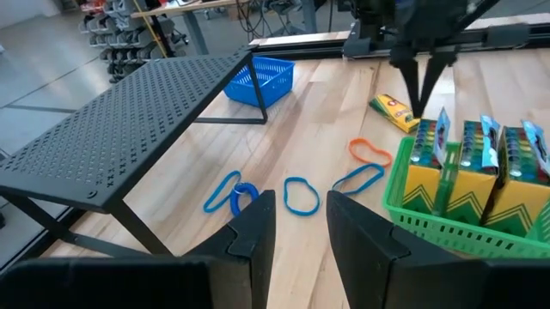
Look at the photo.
1. If I add a logo on one half, which half keeps it off the part of the small green-and-yellow crayon box seen at (522, 187), left or right?
left
2. Would it be wrong to say the part of the green basket seen at (476, 240) is in the left half of the picture?
yes
